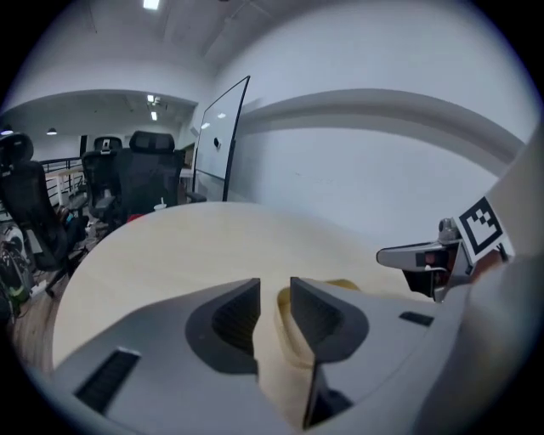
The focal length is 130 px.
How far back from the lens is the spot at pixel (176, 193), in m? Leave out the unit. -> 0.876
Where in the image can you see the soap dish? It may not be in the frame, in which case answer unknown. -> unknown
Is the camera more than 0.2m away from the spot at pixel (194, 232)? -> Yes
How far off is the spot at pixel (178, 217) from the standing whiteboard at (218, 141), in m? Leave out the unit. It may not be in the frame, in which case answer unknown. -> 0.970
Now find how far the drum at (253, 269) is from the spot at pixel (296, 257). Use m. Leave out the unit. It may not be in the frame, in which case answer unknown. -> unknown
